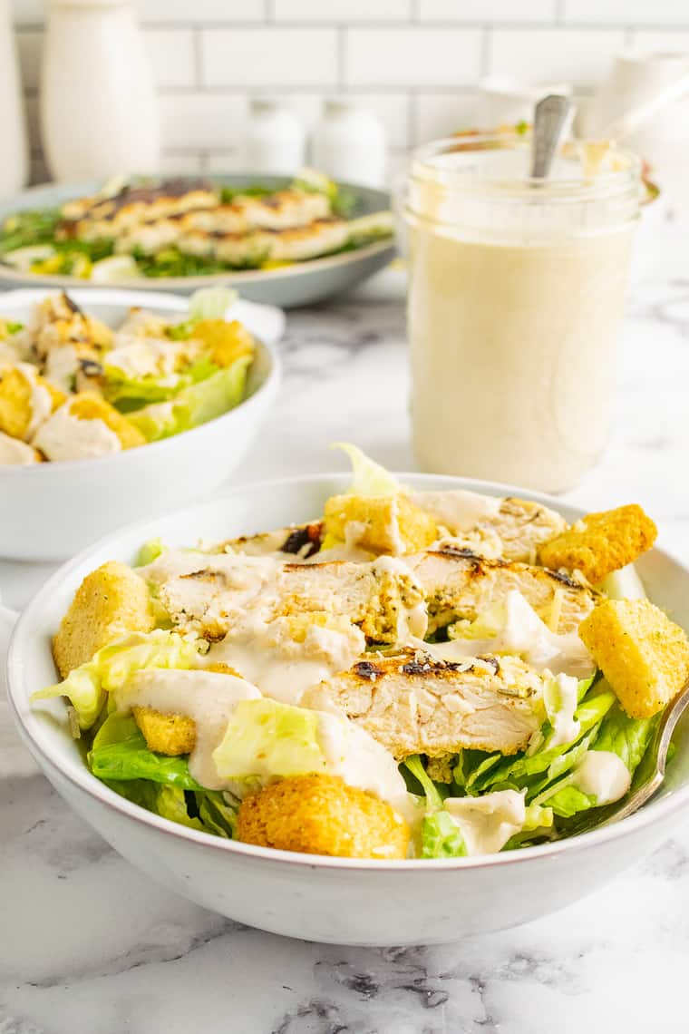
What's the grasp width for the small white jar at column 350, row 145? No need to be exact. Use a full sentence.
Edge to edge, the small white jar at column 350, row 145 spans 52 millimeters.
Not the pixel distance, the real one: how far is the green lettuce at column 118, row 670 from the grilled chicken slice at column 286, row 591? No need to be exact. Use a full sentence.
A straight line from the green lettuce at column 118, row 670 to the grilled chicken slice at column 286, row 591 would be 60 millimeters long.
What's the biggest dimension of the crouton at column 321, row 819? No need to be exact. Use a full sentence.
At full length, the crouton at column 321, row 819 measures close to 42 millimeters.
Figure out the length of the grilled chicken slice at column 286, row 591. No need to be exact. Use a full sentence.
The longest measurement of the grilled chicken slice at column 286, row 591 is around 82 millimeters.
